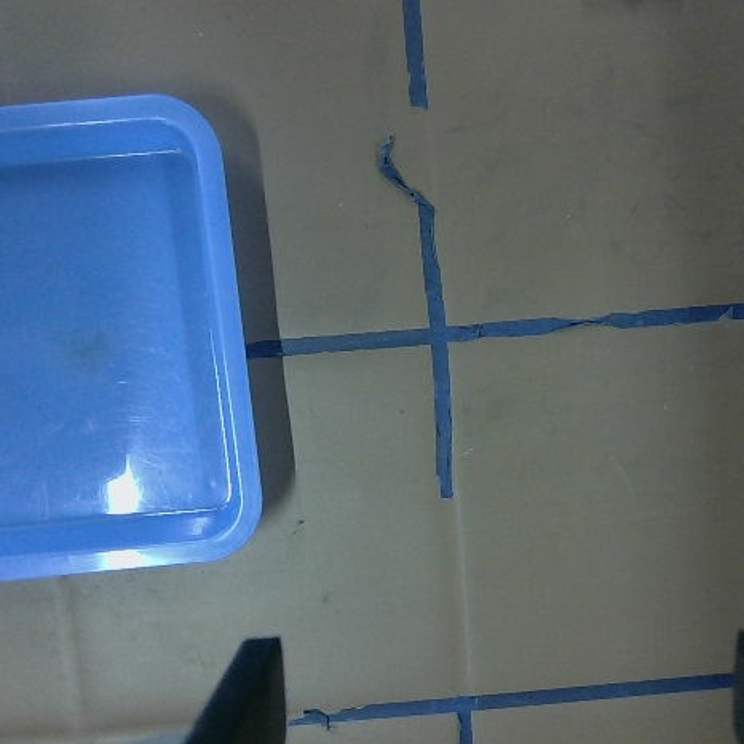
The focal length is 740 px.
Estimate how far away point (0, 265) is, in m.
0.434
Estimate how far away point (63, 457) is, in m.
0.448
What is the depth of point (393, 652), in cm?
47.4
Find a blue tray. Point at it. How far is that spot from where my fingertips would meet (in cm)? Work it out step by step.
Where the fingertips would meet: at (505, 652), depth ≈ 16.0 cm
Blue tray: at (98, 438), depth ≈ 44.7 cm
Ahead = object depth − fingertip depth = 44.7 − 16.0 = 28.7 cm
Right of the fingertips ≈ -22.4 cm
Down from the fingertips ≈ -2.6 cm
Straight-line distance = √(ahead² + right² + down²) = √(28.7² + (-22.4)² + (-2.6)²) = 36.5 cm
